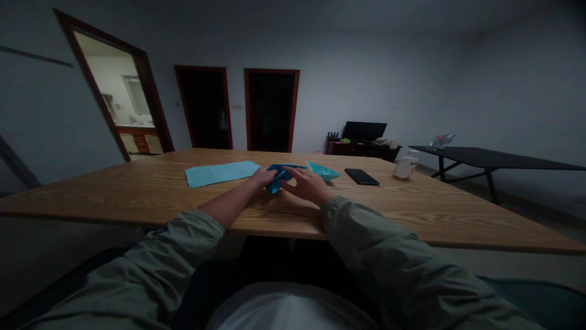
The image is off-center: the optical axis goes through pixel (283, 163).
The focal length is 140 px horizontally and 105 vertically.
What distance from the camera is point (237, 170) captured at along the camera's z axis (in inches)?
23.76

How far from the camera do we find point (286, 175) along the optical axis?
1.444ft

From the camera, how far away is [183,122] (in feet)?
8.171

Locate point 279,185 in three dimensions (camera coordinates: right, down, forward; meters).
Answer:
(-0.012, 0.080, 0.387)

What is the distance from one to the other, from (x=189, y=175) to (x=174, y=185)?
0.080 m

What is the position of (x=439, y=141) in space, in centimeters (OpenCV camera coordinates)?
(161.6, -30.0, 147.7)

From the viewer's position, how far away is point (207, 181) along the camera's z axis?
497 millimetres

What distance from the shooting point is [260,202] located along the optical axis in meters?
0.382

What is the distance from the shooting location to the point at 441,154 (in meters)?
1.544

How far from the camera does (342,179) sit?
1.831ft

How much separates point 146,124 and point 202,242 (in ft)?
11.632

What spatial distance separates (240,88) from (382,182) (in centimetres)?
261.5

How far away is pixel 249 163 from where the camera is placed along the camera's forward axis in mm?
696

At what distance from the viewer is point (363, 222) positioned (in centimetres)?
26.2

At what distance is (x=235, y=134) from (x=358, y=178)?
8.339ft

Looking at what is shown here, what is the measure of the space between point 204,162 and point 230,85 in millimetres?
2282

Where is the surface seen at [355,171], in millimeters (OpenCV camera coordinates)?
(325, 52, 641)
